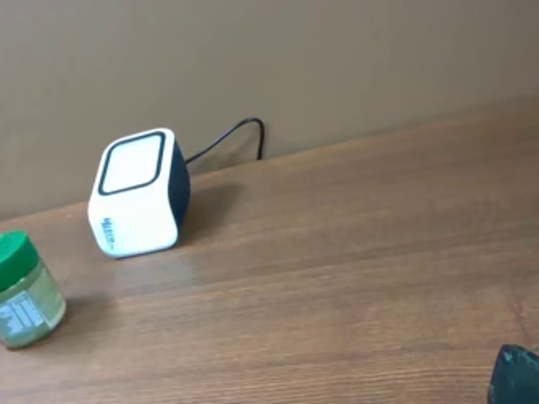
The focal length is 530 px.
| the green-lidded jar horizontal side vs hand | left |
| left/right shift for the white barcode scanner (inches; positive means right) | -3.9 |
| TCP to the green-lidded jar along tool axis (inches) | 11.0 |
